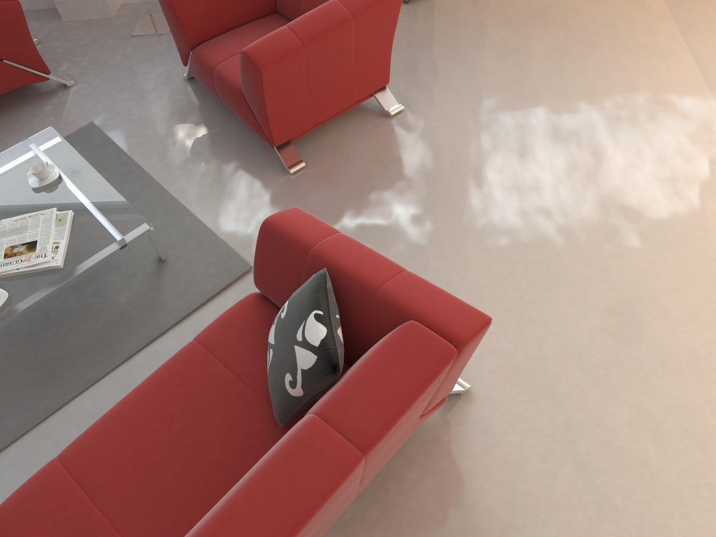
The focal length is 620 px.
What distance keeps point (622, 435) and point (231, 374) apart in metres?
1.48

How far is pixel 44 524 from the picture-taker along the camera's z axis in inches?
76.3

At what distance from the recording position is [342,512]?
2.06m

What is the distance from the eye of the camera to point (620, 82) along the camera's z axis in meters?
3.65

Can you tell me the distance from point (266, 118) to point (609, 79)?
6.73 ft

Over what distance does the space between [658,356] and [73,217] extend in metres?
2.68

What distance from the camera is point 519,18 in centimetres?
417

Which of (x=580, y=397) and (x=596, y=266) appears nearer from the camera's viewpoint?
(x=580, y=397)

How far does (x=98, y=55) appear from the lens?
14.3 ft

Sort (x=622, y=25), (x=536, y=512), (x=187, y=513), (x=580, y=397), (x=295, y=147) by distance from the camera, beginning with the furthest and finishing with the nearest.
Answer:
(x=622, y=25) > (x=295, y=147) > (x=580, y=397) > (x=536, y=512) > (x=187, y=513)

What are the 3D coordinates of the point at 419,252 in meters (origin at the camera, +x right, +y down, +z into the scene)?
(0.30, -0.08, 2.99)

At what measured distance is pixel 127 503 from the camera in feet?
6.45

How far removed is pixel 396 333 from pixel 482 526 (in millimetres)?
854

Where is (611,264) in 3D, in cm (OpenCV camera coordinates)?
(116, -2, 284)

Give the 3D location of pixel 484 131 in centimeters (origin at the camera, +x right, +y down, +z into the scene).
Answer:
(71, -77, 349)

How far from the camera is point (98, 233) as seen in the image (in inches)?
112

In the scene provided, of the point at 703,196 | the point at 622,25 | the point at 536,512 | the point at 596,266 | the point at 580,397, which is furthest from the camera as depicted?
the point at 622,25

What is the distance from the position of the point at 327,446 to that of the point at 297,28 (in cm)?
218

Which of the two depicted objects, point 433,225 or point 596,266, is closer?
point 596,266

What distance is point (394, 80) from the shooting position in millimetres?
3866

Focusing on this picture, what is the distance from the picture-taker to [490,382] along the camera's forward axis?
2534mm

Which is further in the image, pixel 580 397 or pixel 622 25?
pixel 622 25

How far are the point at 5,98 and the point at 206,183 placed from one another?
179cm
